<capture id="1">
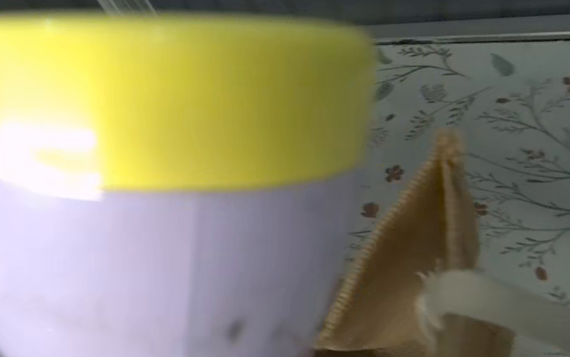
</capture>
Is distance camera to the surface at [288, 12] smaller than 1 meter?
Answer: Yes.
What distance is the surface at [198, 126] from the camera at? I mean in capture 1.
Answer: About 0.045 meters.
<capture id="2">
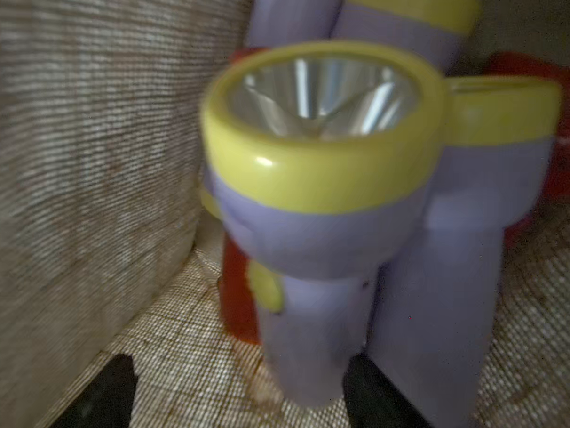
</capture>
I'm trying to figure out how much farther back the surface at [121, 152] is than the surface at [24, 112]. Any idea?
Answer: About 0.031 meters.
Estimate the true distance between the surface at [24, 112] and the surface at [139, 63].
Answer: About 0.033 meters.
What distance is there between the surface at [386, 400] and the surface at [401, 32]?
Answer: About 0.100 meters.
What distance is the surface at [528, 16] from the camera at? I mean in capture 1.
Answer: About 0.526 meters.
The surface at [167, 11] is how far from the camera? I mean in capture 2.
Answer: About 0.083 meters.
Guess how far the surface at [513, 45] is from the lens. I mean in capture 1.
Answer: About 0.501 meters.
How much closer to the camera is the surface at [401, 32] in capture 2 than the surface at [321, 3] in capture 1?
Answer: 0.486 meters.
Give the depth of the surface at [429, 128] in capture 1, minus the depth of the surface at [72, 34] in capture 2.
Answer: 0.421 meters.
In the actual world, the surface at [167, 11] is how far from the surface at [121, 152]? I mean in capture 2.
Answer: About 0.041 meters.
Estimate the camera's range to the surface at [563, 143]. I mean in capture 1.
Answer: About 0.437 meters.
